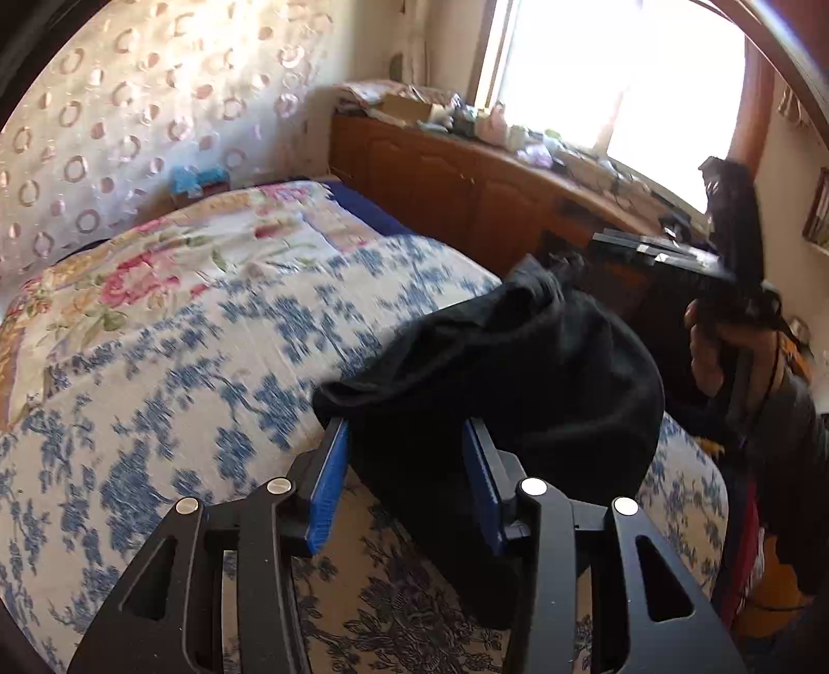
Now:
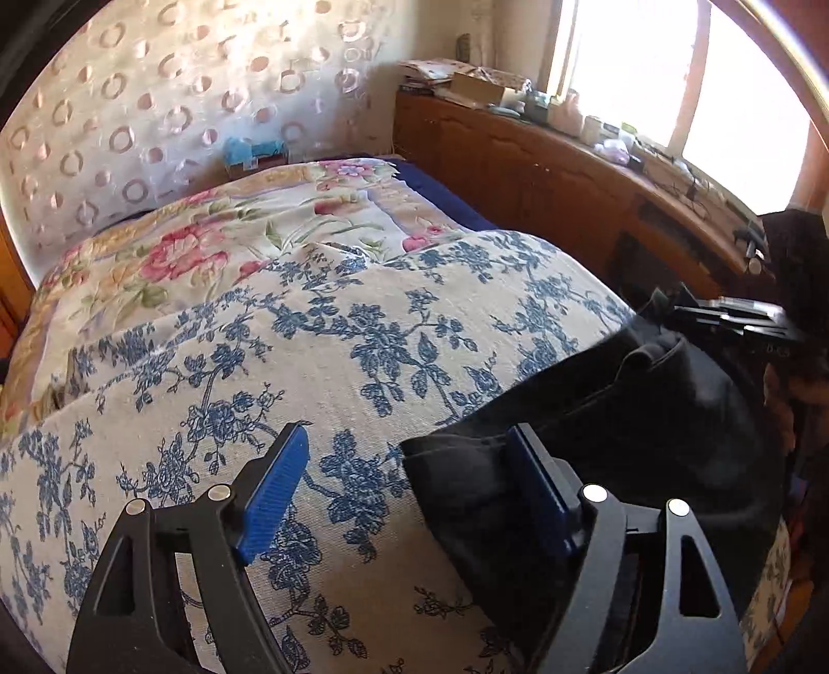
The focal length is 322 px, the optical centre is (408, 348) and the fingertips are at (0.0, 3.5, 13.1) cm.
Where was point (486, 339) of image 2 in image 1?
[372, 314]
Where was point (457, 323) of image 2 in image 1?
[351, 305]
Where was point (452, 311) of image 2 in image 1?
[349, 298]
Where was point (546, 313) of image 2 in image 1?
[423, 293]
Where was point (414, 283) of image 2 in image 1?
[321, 281]
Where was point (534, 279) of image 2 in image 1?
[418, 270]
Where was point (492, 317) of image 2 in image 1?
[379, 299]
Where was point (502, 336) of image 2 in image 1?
[384, 311]
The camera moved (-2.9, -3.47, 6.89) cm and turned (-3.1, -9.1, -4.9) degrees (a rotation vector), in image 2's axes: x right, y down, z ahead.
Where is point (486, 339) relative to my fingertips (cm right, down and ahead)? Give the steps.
In image 1: (372, 314)
Lens distortion: small
With the camera's turn undone = (372, 314) rotated by (3.1, 9.1, 4.9) degrees = (427, 296)
Shift in x = 427 − 486 = -59 px
Pixels from centre = 427 − 408 = 19 px
Depth = (focal length × move right − pixels from centre × move ahead) / shift = (322 × (-2.9) − 19 × 6.89) / (-59) = (-933.8 − 130.91) / (-59) = -1064.71 / (-59) = 18.0 cm
Right of the camera = (x − centre x) × depth / focal length = (486 − 408) × 18.0 / 322 = 4.4 cm
Down from the camera = (y − centre y) × depth / focal length = (339 − 348) × 18.0 / 322 = -0.5 cm
Offset = (right, down, depth) − fingertips = (4.4, -0.5, 18.0) − (0.0, 3.5, 13.1) = (4.4, -4.0, 4.9) cm
Would closing now pinch that exact spot? no
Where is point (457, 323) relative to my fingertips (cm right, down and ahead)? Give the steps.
In image 1: (351, 305)
Lens distortion: small
With the camera's turn undone = (351, 305) rotated by (3.1, 9.1, 4.9) degrees = (407, 285)
Shift in x = 407 − 457 = -50 px
Pixels from centre = 407 − 408 = -1 px
Depth = (focal length × move right − pixels from centre × move ahead) / shift = (322 × (-2.9) − (-1) × 6.89) / (-50) = (-933.8 − (-6.89)) / (-50) = -926.91 / (-50) = 18.5 cm
Right of the camera = (x − centre x) × depth / focal length = (457 − 408) × 18.5 / 322 = 2.8 cm
Down from the camera = (y − centre y) × depth / focal length = (323 − 348) × 18.5 / 322 = -1.4 cm
Offset = (right, down, depth) − fingertips = (2.8, -1.4, 18.5) − (0.0, 3.5, 13.1) = (2.8, -4.9, 5.4) cm
Would closing now pinch that exact spot? no
